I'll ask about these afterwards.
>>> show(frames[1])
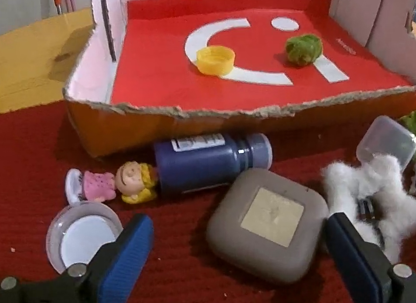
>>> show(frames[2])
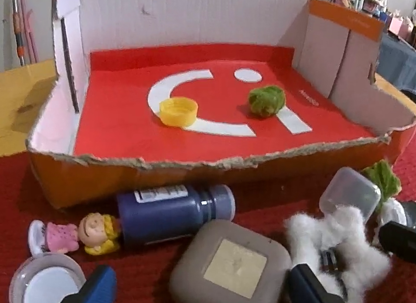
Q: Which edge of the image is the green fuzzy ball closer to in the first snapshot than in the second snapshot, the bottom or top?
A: top
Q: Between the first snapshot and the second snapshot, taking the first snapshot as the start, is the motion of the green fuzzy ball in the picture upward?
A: no
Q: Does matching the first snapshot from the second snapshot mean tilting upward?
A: no
